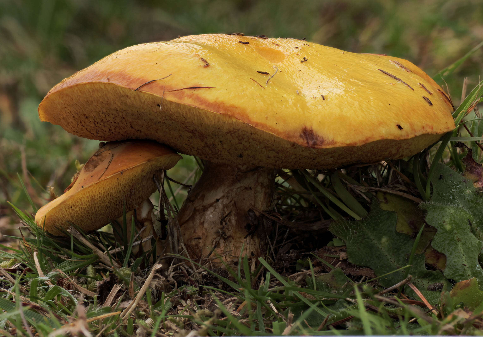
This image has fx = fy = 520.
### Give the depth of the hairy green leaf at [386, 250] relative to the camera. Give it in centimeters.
13 cm

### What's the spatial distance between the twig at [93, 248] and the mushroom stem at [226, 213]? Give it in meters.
0.04 m

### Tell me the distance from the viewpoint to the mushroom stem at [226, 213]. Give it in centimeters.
14 cm

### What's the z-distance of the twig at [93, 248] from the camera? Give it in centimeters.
14 cm

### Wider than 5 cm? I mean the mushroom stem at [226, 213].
no

